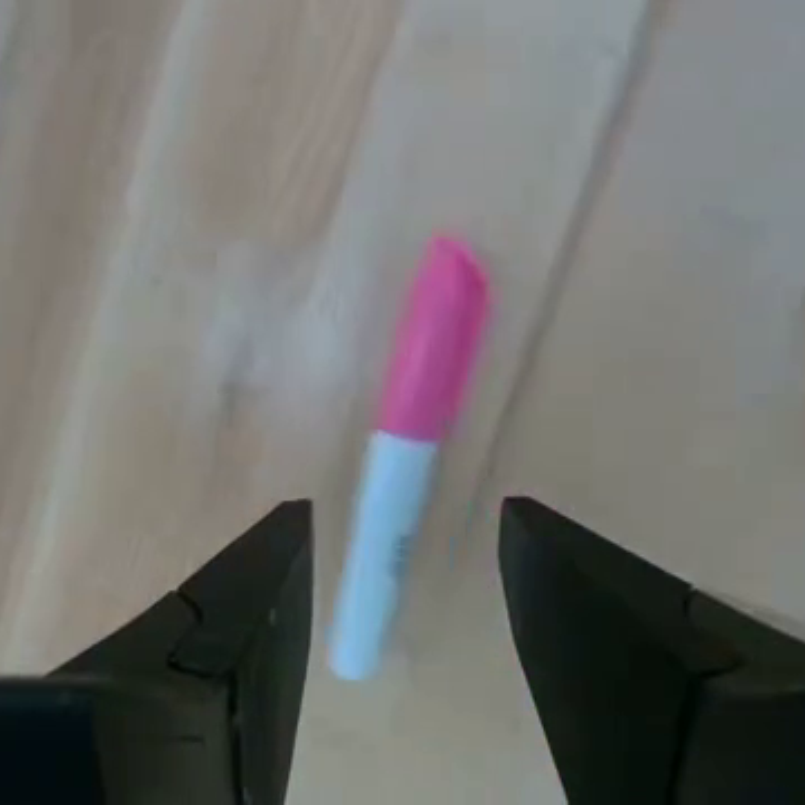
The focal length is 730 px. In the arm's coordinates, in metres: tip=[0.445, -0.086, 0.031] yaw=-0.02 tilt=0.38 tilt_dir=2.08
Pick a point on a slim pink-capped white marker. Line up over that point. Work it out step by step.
Slim pink-capped white marker: at (408, 448)
Going straight down, the gripper lands at: (435, 500)
Offset right in the image ≈ -0.004 m
Offset up in the image ≈ 0.011 m
Image right, in the arm's axes = (cos(yaw), sin(yaw)) = (cos(-0.02), sin(-0.02)) = (1.000, -0.020)
Image up, in the arm's axes = (-sin(yaw), cos(yaw)) = (0.020, 1.000)
Move = offset right · image right + offset up · image up = -0.004 · (1.000, -0.020) + 0.011 · (0.020, 1.000) = (-0.004, 0.011) m
New position = tip + move = (0.445, -0.086) + (-0.004, 0.011) = (0.441, -0.075) m
Length of the move = √((-0.004)² + 0.011²) = 0.012 m
Lined up before the move (within 0.02 m)? 0.012 < 0.02, so yes
